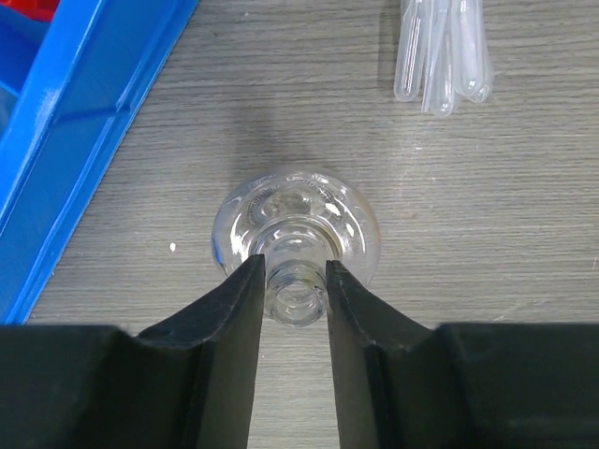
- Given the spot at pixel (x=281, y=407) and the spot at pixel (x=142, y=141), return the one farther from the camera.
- The spot at pixel (x=281, y=407)
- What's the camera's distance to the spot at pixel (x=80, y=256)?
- 22.3 cm
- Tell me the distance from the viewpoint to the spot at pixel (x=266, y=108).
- 19.1 cm
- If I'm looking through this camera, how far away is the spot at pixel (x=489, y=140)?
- 19.6 cm
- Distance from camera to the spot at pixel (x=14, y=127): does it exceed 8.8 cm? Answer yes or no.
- Yes
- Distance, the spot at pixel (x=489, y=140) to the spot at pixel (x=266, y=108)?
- 12.1 cm
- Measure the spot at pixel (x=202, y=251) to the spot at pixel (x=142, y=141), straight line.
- 7.0 cm
